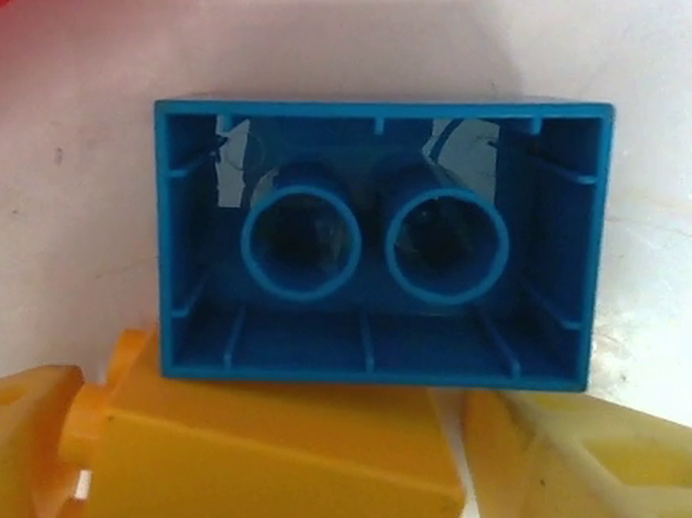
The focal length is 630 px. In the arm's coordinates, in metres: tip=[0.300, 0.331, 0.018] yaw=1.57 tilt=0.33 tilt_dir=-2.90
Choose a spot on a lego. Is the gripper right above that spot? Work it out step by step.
Lego: at (348, 241)
Where the gripper would land: (278, 400)
Error right in the picture ≈ 0.009 m
Error up in the picture ≈ 0.030 m
Picture right, in the arm's axes = (cos(yaw), sin(yaw)) = (cos(1.57), sin(1.57)) = (0.001, 1.000)
Picture up, in the arm's axes = (-sin(yaw), cos(yaw)) = (-1.000, 0.001)
Move = error right × picture right + error up × picture up = 0.009 × (0.001, 1.000) + 0.030 × (-1.000, 0.001) = (-0.030, 0.009) m
Target = tip + move = (0.300, 0.331) + (-0.030, 0.009) = (0.270, 0.340) m
Length of the move = √((-0.030)² + 0.009²) = 0.031 m
Lined up (within 0.02 m)? 0.031 ≥ 0.02, so no
